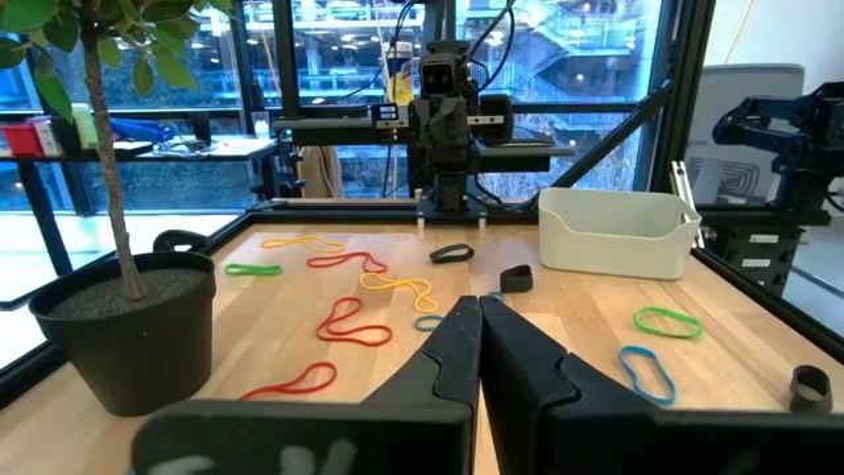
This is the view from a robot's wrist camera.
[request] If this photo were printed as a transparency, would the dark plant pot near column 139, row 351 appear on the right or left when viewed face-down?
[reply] right
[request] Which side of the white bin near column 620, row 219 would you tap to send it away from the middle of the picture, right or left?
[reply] left
